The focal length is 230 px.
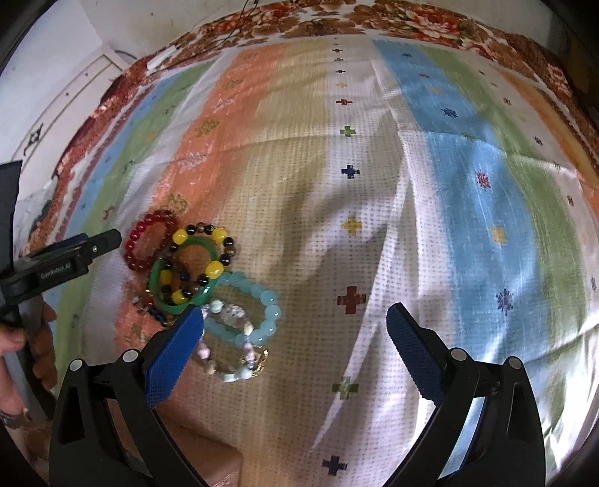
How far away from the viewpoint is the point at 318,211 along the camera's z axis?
0.613ft

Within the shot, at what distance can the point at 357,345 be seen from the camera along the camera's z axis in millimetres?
137

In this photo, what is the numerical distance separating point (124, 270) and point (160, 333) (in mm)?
184

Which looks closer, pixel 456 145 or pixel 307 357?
pixel 307 357

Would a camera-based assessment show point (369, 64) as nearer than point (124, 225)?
No

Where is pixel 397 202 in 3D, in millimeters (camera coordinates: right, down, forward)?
(81, -35, 174)

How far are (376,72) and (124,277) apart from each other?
447 millimetres

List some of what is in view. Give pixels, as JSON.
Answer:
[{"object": "pale blue bracelet", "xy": [258, 311]}]

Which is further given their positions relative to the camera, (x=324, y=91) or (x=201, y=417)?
(x=324, y=91)

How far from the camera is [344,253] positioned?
169mm

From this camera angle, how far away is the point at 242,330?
0.159 meters

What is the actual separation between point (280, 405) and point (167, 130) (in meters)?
0.408

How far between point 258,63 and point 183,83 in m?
0.202

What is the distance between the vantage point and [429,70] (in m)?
0.268

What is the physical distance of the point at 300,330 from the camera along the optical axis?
152 millimetres

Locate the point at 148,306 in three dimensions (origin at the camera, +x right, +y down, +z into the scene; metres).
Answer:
(-0.143, 0.058, 0.180)

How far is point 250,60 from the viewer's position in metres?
0.368

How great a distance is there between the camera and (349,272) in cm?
16.2
